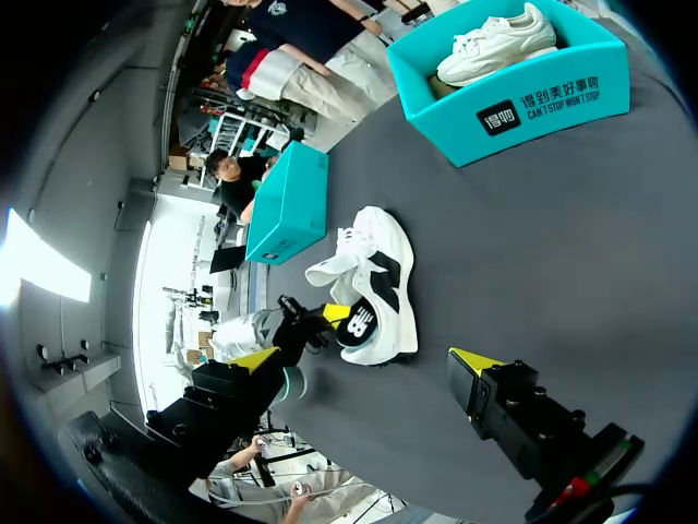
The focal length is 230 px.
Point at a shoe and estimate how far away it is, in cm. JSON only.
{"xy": [383, 287], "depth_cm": 35.1}
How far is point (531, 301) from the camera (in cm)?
23.9
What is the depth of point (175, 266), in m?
3.277
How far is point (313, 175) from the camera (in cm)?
63.6
